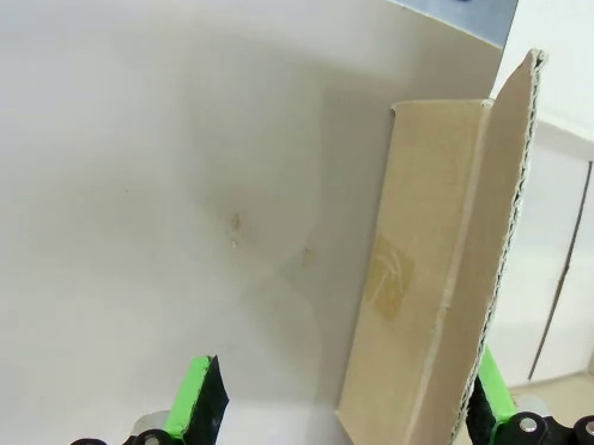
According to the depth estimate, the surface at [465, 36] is 12 inches from the camera.
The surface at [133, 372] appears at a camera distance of 11 inches.
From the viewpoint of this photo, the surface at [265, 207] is 11 inches away.
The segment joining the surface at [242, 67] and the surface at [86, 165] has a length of 5 inches.
